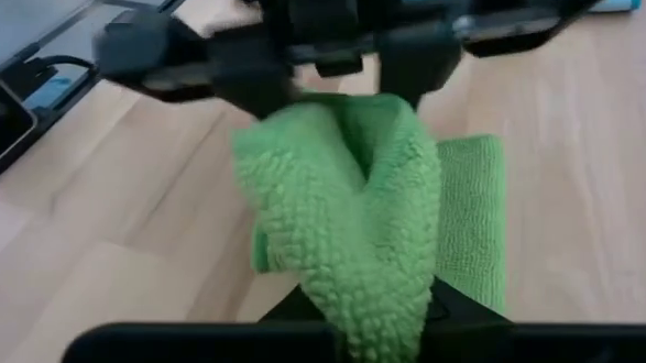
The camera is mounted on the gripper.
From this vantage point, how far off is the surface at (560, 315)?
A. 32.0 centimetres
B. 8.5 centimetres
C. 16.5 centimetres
C
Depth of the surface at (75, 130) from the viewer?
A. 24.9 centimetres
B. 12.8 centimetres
A
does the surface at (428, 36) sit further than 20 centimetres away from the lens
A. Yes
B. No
B
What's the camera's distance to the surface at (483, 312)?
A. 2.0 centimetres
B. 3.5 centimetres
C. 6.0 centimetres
C
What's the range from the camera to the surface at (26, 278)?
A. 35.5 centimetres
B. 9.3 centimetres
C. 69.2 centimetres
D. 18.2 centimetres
D
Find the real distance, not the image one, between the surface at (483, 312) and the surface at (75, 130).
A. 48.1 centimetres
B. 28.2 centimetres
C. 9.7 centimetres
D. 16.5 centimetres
B
